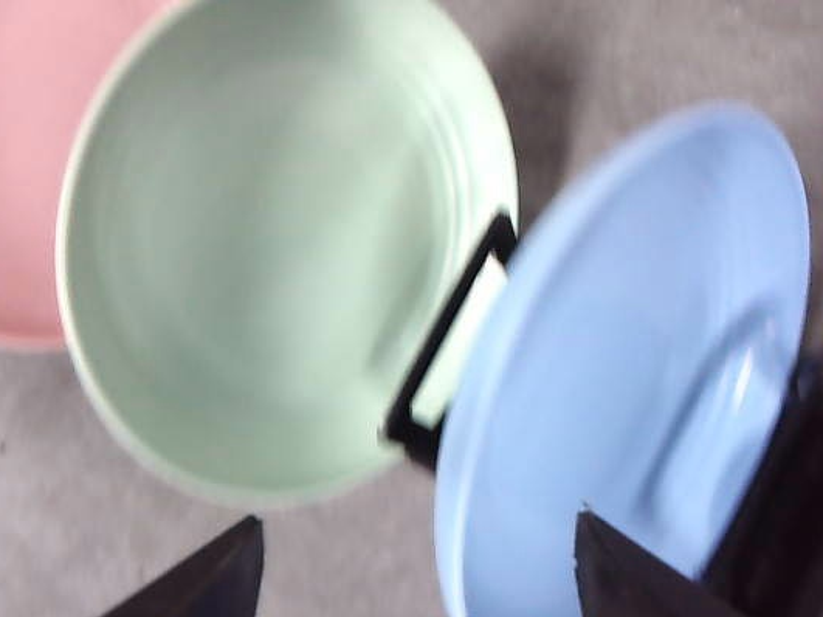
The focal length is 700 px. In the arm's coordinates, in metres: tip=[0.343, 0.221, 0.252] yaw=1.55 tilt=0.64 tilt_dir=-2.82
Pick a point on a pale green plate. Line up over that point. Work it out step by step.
Pale green plate: pixel (290, 169)
Going straight down, the gripper lands at: (493, 535)
Error right in the image ≈ -0.081 m
Error up in the image ≈ 0.141 m
Image right, in the arm's axes = (cos(yaw), sin(yaw)) = (cos(1.55), sin(1.55)) = (0.021, 1.000)
Image up, in the arm's axes = (-sin(yaw), cos(yaw)) = (-1.000, 0.021)
Move = error right × image right + error up × image up = -0.081 × (0.021, 1.000) + 0.141 × (-1.000, 0.021) = (-0.143, -0.078) m
Target = tip + move = (0.343, 0.221) + (-0.143, -0.078) = (0.200, 0.143) m
Distance to move = √((-0.143)² + (-0.078)²) = 0.163 m
Already lined up (within 0.02 m)? 0.163 ≥ 0.02, so no
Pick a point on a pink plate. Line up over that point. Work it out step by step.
Pink plate: pixel (5, 70)
Going straight down, the gripper lands at: (493, 535)
Error right in the image ≈ -0.226 m
Error up in the image ≈ 0.209 m
Image right, in the arm's axes = (cos(yaw), sin(yaw)) = (cos(1.55), sin(1.55)) = (0.021, 1.000)
Image up, in the arm's axes = (-sin(yaw), cos(yaw)) = (-1.000, 0.021)
Move = error right × image right + error up × image up = -0.226 × (0.021, 1.000) + 0.209 × (-1.000, 0.021) = (-0.214, -0.222) m
Target = tip + move = (0.343, 0.221) + (-0.214, -0.222) = (0.129, -0.001) m
Distance to move = √((-0.214)² + (-0.222)²) = 0.308 m
Already lined up (within 0.02 m)? 0.308 ≥ 0.02, so no
